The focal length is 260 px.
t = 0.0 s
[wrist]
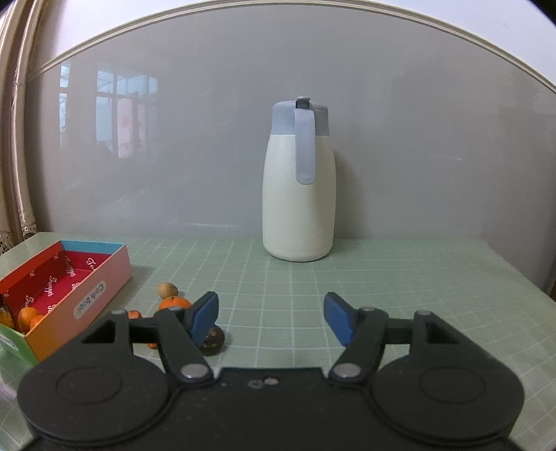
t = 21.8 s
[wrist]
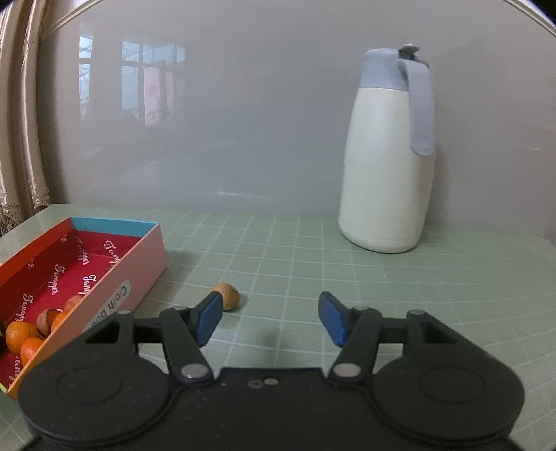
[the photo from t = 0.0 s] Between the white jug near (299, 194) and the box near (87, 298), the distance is 35 cm.
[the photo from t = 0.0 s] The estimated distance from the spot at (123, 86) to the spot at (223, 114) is 28 cm.
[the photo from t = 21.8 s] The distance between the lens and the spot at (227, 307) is 23 cm.
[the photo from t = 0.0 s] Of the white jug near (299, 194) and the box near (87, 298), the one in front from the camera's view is the box.
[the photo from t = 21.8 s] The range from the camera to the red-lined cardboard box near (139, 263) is 24 cm.
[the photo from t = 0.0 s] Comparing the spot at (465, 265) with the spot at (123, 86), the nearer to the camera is the spot at (465, 265).
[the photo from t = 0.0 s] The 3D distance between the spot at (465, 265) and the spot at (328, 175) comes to 34 cm.
